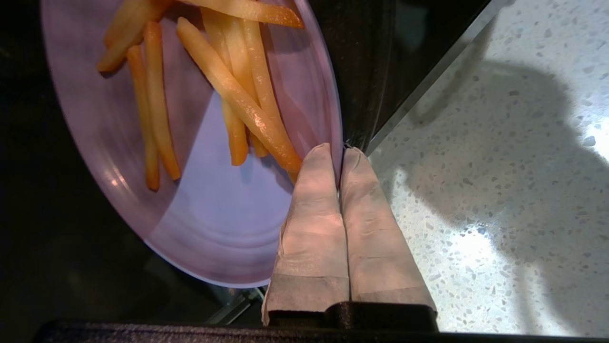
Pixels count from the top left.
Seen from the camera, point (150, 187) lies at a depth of 8.1 inches.
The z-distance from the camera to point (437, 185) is 7.8 inches.
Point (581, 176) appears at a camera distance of 6.2 inches.
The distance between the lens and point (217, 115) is 7.1 inches.
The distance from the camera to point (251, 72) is 5.5 inches.
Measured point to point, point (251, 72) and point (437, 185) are 5.3 inches apart.
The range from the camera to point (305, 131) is 5.6 inches.
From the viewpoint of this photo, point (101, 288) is 9.9 inches away.
